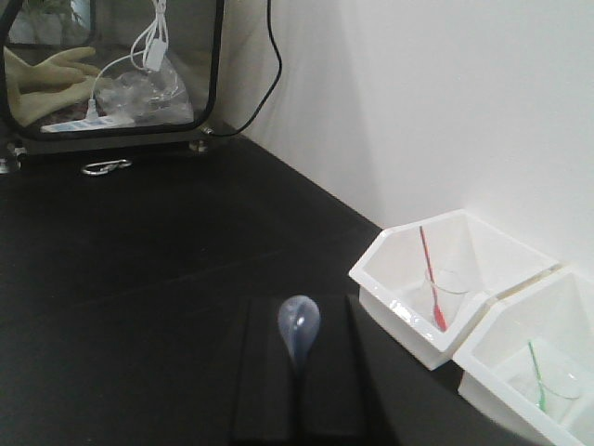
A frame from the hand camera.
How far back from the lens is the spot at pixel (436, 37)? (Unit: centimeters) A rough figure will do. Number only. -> 72
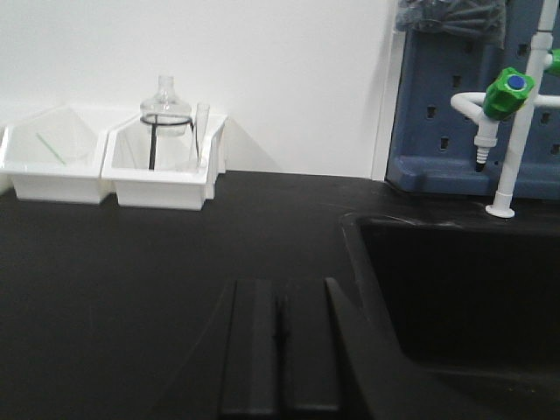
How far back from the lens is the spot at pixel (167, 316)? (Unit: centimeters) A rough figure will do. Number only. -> 44
